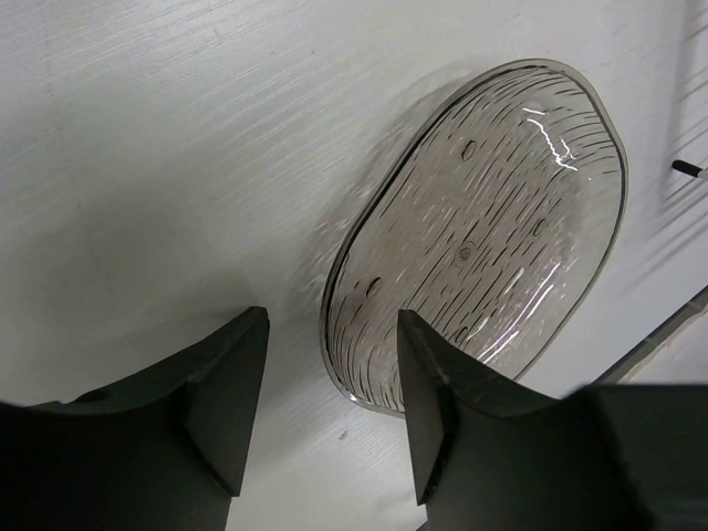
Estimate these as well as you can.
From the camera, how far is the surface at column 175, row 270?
0.131 m

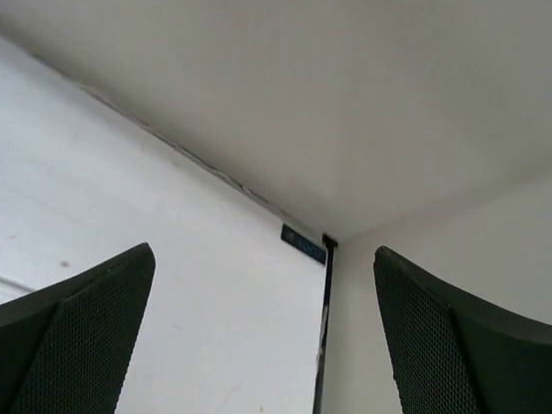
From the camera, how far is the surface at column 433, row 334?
0.092 m

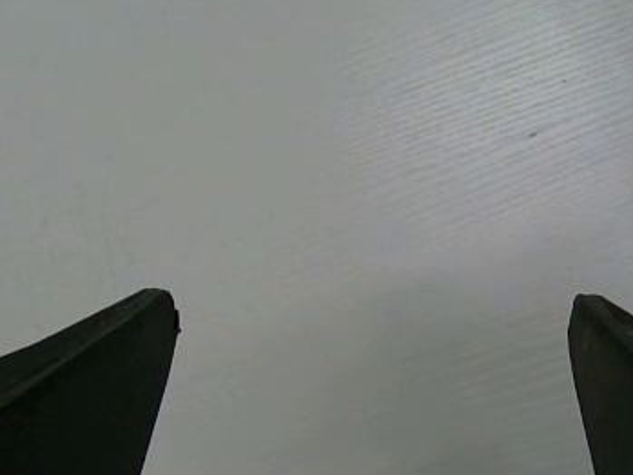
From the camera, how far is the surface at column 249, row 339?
0.327 m

